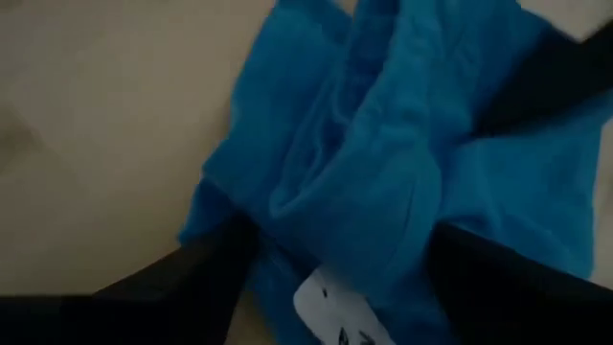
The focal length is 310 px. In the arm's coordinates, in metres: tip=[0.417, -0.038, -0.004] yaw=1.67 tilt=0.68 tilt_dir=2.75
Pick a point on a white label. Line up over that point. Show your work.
White label: pixel (330, 307)
Going straight down, the gripper lands at: (337, 229)
Gap right in the picture ≈ -0.006 m
Gap up in the picture ≈ -0.024 m
Picture right, in the arm's axes = (cos(yaw), sin(yaw)) = (cos(1.67), sin(1.67)) = (-0.099, 0.995)
Picture up, in the arm's axes = (-sin(yaw), cos(yaw)) = (-0.995, -0.099)
Move = gap right × picture right + gap up × picture up = -0.006 × (-0.099, 0.995) + (-0.024) × (-0.995, -0.099) = (0.024, -0.004) m
New position = tip + move = (0.417, -0.038) + (0.024, -0.004) = (0.441, -0.042) m
Length of the move = √(0.024² + (-0.004)²) = 0.024 m
Already lined up (within 0.02 m)? 0.024 ≥ 0.02, so no
